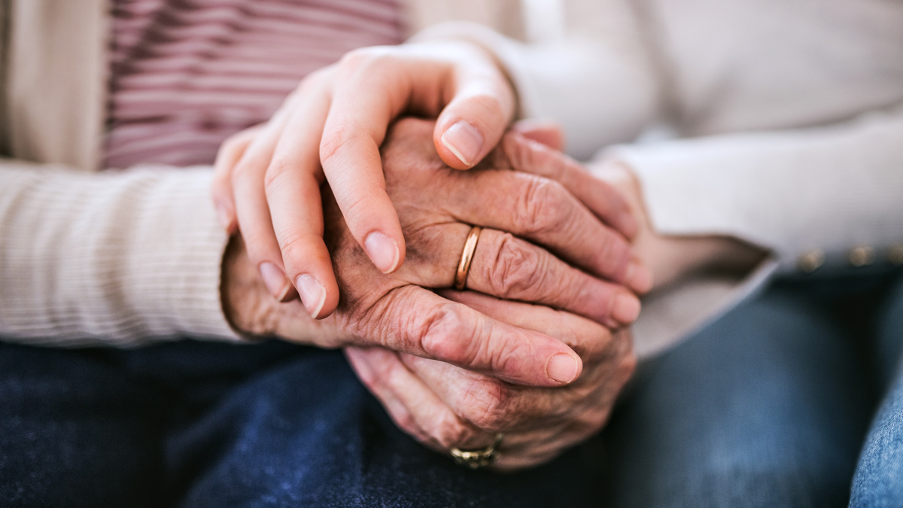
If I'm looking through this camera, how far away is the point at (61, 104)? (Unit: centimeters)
23.5
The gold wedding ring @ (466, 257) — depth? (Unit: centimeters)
16.8
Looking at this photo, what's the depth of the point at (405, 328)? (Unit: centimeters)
15.5
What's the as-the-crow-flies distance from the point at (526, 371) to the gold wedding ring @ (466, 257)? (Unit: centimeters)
3.8
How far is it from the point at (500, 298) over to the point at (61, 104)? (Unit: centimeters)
20.5
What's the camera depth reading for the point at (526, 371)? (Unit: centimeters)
15.5
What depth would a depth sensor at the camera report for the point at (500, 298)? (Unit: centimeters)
17.3
